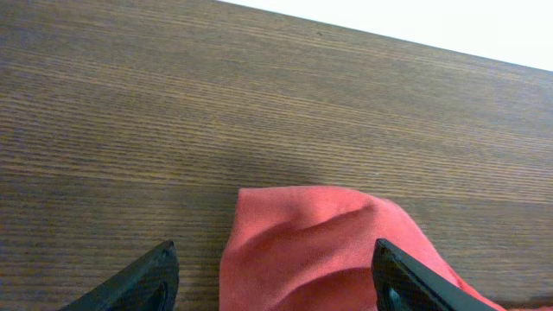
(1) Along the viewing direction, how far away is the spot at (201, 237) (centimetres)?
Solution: 14.1 cm
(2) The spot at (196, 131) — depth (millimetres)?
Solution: 164 mm
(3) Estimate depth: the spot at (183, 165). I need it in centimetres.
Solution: 15.4 cm
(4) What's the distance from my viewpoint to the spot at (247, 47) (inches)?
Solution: 7.9 in
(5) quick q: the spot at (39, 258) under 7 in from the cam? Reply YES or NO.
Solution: YES
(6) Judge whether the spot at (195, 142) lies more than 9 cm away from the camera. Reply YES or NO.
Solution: YES
